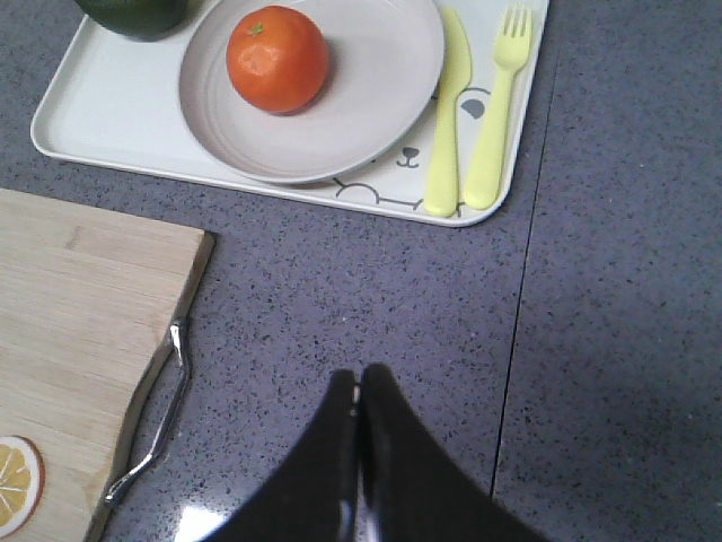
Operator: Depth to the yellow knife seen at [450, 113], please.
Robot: 39.3 cm
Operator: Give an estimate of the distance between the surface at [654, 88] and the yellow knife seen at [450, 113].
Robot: 13.7 cm
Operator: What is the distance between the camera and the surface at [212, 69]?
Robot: 44.2 cm
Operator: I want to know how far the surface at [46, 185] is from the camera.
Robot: 44.2 cm
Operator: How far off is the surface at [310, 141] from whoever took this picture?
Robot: 41.0 cm
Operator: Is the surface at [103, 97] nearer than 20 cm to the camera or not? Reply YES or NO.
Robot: NO
